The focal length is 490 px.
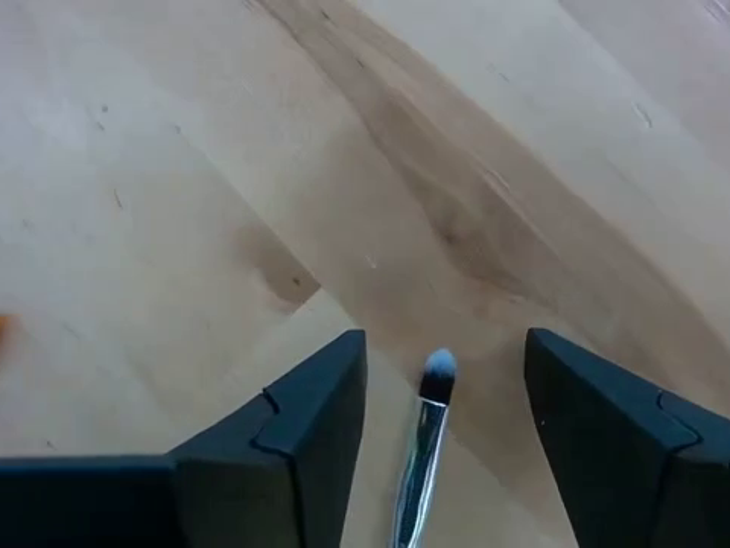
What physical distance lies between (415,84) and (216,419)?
0.086 metres

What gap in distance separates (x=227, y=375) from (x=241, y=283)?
20 millimetres

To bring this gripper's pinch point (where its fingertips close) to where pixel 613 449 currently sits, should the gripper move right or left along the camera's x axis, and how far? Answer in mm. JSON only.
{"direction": "right", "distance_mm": 17}

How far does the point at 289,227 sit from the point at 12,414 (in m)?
0.072

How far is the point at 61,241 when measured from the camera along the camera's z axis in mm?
116

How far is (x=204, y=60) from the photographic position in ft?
0.384

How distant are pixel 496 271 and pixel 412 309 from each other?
0.80 inches

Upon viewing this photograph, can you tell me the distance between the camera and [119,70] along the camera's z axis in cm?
11.9

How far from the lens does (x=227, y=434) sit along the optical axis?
0.064m

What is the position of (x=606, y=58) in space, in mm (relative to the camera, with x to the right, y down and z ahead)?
(56, -50, 109)

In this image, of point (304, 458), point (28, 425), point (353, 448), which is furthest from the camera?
point (28, 425)

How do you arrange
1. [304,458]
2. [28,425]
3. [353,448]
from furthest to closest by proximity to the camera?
1. [28,425]
2. [353,448]
3. [304,458]

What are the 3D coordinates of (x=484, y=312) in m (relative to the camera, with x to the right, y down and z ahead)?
(0.026, 0.008, 0.106)

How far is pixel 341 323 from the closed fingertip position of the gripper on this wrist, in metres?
0.026

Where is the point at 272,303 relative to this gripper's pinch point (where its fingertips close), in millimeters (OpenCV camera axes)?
(-40, -11, 3)

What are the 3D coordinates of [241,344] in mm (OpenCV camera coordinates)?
(-27, 15, 110)

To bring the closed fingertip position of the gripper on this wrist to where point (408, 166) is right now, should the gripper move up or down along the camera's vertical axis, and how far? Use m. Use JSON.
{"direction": "up", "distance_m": 0.042}

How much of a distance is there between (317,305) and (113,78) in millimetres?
71

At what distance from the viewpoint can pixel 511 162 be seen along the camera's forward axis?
0.109m

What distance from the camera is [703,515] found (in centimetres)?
5.3

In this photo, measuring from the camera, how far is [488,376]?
105 mm

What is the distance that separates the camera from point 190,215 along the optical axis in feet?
0.374

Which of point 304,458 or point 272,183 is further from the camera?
point 272,183

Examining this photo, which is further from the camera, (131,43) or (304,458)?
(131,43)

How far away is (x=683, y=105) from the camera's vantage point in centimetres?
10.7

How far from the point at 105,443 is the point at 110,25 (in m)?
0.095
